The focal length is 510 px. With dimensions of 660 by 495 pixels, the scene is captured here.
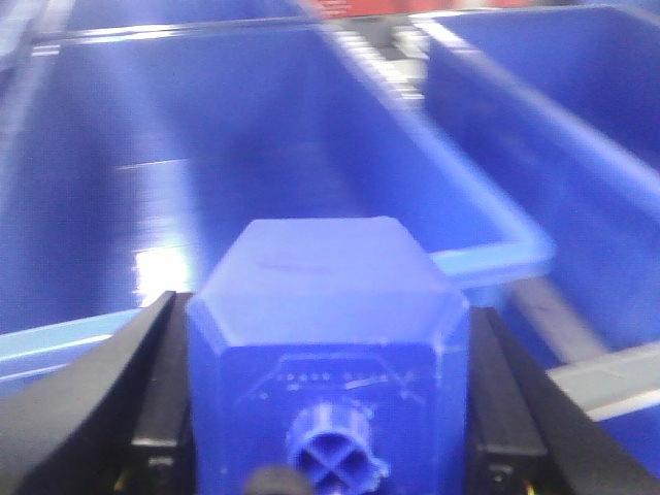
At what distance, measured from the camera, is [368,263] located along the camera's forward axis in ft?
0.311

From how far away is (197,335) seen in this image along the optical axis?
0.254 ft

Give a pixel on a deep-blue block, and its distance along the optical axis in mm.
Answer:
(328,308), 78 mm

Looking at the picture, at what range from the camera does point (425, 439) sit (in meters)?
0.076

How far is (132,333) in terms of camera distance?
9.2 cm

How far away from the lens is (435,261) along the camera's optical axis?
0.308 m

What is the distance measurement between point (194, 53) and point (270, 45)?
0.311 feet

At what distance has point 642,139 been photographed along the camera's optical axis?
73.9 cm

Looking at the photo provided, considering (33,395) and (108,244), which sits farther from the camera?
(108,244)

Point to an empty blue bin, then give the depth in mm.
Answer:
(238,135), 701 mm

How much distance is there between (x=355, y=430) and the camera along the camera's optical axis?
0.237ft

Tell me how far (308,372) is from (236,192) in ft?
1.968

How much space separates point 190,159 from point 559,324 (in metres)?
0.497

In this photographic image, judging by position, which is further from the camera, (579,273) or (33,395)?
(579,273)

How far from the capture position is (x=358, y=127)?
1.807 ft

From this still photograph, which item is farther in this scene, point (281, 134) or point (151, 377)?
point (281, 134)

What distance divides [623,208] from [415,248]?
1.147ft

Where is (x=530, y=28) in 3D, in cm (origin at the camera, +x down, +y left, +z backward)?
(-27.6, -29.7, -71.9)

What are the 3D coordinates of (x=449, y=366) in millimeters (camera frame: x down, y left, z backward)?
(20, -19, -74)
